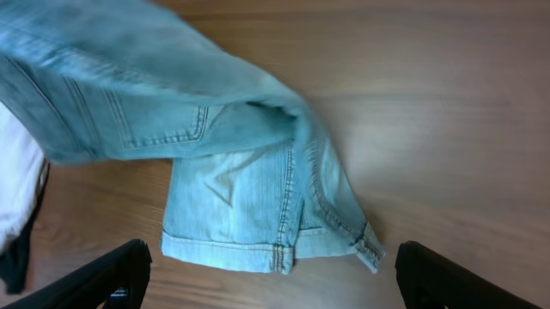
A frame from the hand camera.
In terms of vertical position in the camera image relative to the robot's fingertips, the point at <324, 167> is further up.
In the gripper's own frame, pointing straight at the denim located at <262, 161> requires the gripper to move down.
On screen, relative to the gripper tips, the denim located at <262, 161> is higher.
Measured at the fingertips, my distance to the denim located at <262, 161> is 26 centimetres.
